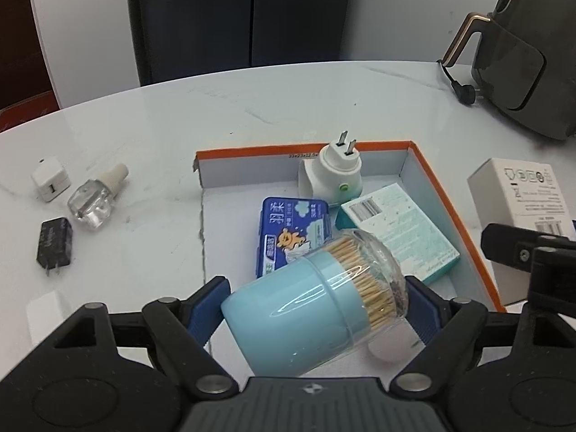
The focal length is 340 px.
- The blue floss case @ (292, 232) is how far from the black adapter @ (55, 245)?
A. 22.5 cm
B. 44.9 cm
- A
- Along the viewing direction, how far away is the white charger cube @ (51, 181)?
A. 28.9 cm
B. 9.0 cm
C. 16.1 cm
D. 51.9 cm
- A
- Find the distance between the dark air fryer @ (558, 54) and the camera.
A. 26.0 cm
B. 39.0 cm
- B
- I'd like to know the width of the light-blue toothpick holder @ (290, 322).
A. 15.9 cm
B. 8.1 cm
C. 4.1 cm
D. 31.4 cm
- C
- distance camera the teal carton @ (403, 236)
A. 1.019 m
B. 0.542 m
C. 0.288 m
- C
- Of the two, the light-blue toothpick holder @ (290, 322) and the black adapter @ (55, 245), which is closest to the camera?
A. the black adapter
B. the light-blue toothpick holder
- B
